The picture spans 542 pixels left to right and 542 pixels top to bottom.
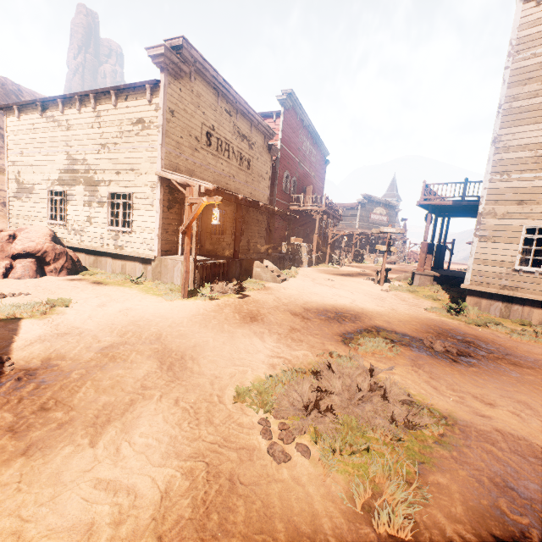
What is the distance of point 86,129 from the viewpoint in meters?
11.2

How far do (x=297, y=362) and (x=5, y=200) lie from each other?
30072 mm

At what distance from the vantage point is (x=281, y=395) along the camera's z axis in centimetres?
330

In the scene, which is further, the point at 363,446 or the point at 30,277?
the point at 30,277

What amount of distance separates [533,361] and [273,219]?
12374 millimetres

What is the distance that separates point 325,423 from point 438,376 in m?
2.99

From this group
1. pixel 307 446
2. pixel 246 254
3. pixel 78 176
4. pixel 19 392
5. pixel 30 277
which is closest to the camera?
pixel 307 446

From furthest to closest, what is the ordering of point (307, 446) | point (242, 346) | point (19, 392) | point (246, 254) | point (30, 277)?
1. point (246, 254)
2. point (30, 277)
3. point (242, 346)
4. point (19, 392)
5. point (307, 446)

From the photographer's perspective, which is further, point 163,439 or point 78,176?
point 78,176

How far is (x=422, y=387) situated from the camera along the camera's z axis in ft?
14.2

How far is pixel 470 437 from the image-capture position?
3193 mm

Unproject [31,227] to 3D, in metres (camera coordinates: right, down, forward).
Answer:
(-8.95, -1.63, 10.13)

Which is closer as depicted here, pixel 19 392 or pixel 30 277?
pixel 19 392

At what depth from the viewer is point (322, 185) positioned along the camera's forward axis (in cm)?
3366

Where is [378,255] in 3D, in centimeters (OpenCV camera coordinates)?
(1500, -218, 3766)

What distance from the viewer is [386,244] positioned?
1480 cm

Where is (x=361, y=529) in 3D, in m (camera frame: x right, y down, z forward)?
(0.68, 1.95, 2.04)

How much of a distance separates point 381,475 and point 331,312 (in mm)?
6082

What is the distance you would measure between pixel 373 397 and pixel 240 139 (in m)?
14.5

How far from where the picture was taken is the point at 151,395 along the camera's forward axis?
353cm

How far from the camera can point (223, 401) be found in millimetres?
3539

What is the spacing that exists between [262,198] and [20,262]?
12888mm

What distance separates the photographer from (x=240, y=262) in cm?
1261
